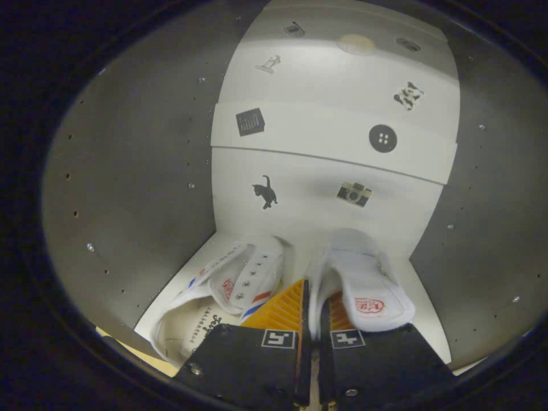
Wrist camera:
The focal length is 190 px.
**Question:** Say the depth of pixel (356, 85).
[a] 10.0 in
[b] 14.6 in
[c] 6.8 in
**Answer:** [c]

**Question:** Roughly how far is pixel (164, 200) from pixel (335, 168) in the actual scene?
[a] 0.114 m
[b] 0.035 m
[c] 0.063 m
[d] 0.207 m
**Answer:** [d]

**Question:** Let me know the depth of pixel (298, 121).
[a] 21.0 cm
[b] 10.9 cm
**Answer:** [a]

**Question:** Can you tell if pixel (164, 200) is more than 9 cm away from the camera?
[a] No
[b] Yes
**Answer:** [b]

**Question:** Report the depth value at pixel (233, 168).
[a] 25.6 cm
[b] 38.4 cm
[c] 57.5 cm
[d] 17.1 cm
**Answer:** [a]

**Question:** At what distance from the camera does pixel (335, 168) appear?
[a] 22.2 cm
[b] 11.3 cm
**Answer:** [a]

